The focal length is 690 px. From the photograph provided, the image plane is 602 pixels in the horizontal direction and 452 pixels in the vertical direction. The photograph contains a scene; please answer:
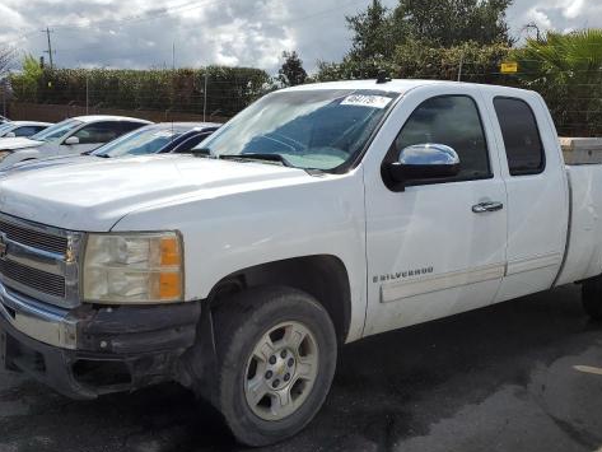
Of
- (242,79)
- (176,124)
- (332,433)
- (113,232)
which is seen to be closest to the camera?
(113,232)

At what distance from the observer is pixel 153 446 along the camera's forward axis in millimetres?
3634

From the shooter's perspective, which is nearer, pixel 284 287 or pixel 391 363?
pixel 284 287

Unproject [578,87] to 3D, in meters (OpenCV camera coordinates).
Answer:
(4.86, -2.43, 12.10)

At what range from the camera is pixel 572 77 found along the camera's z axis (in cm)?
1219

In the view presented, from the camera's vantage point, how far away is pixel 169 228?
3.13m

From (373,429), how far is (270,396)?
67 cm

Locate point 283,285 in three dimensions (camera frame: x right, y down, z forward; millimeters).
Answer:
(-94, 317, 3662)

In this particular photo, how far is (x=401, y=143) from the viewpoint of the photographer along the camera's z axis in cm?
412

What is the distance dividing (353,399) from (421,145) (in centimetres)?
165

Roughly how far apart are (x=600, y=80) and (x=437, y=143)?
895 centimetres

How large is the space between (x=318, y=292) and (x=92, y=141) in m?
10.0

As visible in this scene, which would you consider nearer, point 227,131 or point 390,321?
point 390,321

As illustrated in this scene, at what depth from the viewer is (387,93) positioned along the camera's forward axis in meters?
4.32

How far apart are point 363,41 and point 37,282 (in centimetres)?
3103

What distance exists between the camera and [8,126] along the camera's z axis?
16.7 metres

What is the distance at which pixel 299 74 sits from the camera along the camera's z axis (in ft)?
86.2

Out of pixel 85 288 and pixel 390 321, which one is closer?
pixel 85 288

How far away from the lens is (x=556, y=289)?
24.1 feet

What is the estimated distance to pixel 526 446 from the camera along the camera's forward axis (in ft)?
12.4

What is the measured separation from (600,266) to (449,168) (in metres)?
2.56

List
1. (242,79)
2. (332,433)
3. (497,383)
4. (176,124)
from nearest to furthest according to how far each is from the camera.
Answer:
(332,433), (497,383), (176,124), (242,79)

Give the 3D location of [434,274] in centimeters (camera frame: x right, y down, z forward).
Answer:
(81, 29, 419)
